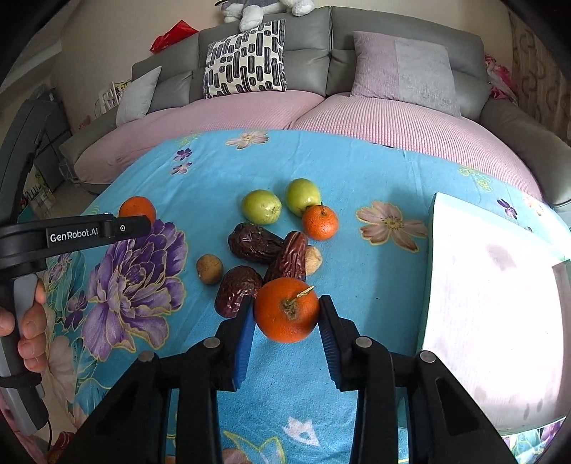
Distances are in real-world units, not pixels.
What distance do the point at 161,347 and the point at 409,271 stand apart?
0.756 ft

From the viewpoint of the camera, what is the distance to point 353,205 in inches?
9.51

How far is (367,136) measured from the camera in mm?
385

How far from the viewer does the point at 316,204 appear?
222 mm

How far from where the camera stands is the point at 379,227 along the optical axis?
0.215 meters

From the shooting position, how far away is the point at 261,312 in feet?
0.345

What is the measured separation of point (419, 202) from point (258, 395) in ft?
0.881

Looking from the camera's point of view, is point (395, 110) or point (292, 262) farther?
point (395, 110)

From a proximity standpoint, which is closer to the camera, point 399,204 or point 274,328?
point 274,328

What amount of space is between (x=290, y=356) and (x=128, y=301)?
0.572ft

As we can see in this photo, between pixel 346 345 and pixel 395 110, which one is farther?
pixel 395 110

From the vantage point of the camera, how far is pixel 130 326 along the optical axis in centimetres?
16.5

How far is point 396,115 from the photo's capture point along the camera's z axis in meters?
0.435

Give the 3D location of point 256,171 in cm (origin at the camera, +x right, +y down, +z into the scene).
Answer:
(-4.1, -10.7, 30.4)

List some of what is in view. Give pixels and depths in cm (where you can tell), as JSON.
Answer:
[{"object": "white tray", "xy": [493, 300]}, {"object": "dates", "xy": [254, 243], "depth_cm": 18.7}, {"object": "stemmed orange", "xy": [286, 309], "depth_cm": 10.1}]

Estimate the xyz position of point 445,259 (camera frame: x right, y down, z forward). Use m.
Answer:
(0.160, 0.014, 0.175)

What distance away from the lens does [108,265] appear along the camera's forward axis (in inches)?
8.45

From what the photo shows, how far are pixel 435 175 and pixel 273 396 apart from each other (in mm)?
350
